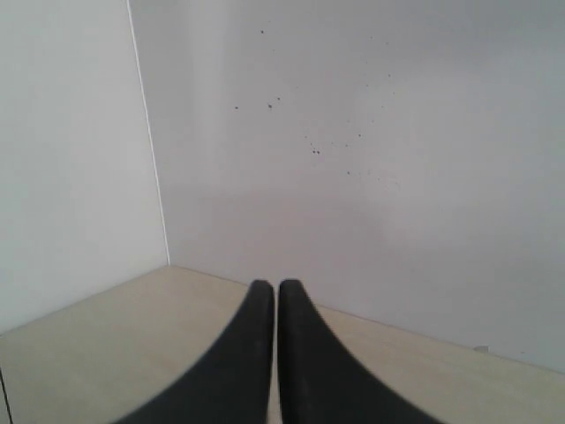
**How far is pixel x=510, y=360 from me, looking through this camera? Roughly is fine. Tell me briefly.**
662 millimeters from the camera.

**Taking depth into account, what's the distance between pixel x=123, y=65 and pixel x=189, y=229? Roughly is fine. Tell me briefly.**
Around 427 millimeters, point to point.

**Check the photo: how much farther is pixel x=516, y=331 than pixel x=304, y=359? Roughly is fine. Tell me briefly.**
Around 577 millimeters, I think.

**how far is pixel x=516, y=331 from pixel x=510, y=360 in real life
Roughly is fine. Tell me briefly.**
roughly 47 millimeters

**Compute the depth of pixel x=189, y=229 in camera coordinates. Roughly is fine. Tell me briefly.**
1116 millimeters, roughly.

